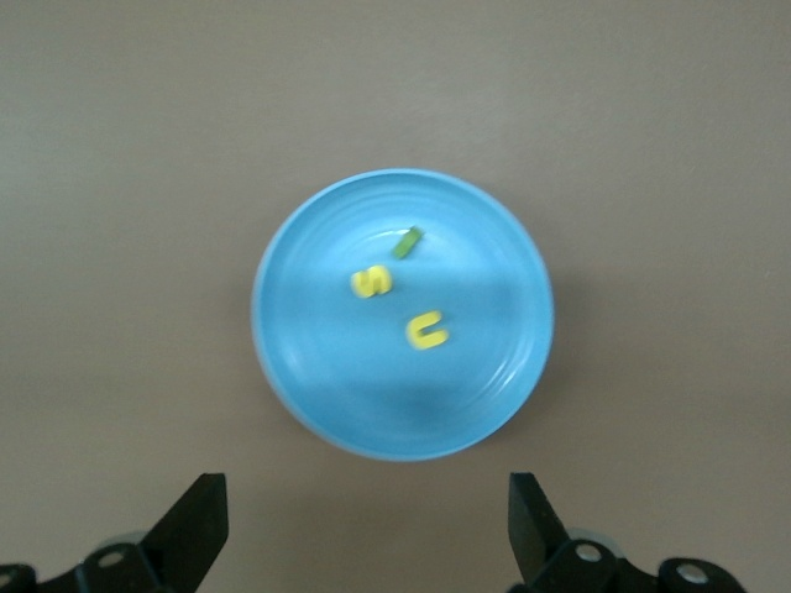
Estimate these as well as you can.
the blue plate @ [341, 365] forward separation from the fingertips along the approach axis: 18 cm
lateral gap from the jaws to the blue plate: left by 3 cm
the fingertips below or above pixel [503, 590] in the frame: above
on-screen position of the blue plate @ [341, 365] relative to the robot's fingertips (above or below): above
